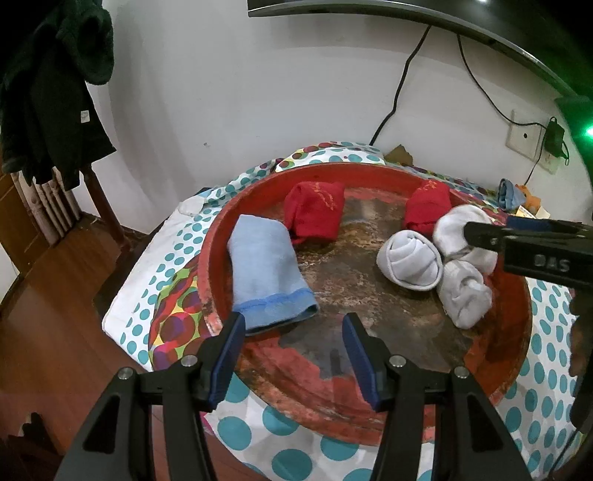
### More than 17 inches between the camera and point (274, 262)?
No.

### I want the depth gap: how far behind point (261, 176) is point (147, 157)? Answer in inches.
6.2 inches.

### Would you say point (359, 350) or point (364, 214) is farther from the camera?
Point (364, 214).

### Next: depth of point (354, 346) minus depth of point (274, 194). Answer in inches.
-7.3 inches.

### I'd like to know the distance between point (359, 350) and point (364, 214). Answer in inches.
8.6 inches.

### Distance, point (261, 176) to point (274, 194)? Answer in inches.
11.0 inches.

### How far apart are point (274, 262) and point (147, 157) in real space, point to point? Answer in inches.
33.1 inches.

